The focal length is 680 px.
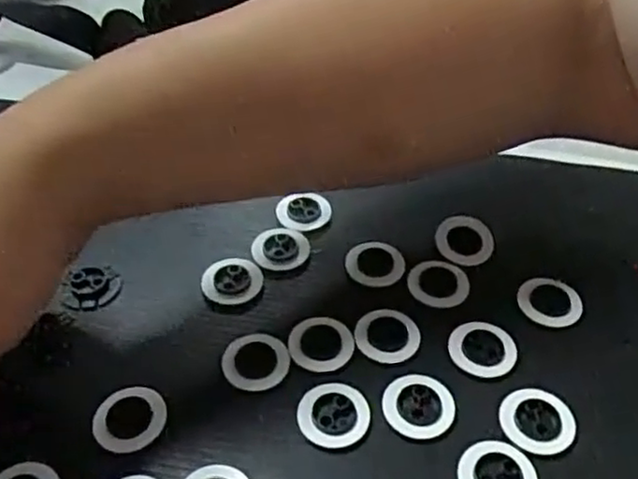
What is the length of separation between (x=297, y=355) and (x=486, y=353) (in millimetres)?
81

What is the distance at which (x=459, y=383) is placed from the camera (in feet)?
0.924

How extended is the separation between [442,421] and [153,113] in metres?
0.157

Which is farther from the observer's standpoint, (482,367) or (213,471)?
(482,367)

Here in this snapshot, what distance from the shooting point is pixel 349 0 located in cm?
25.5

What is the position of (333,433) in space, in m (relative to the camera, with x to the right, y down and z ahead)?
(0.006, 0.075, 0.263)

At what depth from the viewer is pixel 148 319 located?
30.9 cm

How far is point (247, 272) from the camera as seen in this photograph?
32.3cm

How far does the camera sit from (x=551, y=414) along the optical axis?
267 mm

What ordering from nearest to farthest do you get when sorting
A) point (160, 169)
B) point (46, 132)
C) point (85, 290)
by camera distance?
point (46, 132) → point (160, 169) → point (85, 290)

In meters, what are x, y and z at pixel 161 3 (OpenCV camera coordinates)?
(-0.107, -0.160, 0.463)

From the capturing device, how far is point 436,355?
291mm

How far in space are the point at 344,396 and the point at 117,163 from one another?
12.6 cm

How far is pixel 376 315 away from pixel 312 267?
0.141ft

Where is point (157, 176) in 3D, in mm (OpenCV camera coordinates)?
(-58, -23, 246)

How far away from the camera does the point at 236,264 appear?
0.324m

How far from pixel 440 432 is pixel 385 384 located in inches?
1.15

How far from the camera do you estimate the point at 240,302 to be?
31.3 cm

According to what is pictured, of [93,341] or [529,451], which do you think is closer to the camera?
[529,451]

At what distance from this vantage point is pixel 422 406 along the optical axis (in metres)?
0.270

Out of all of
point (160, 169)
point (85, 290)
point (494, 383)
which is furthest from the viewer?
point (85, 290)

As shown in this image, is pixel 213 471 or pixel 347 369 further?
pixel 347 369

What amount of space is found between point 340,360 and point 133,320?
9.7 cm
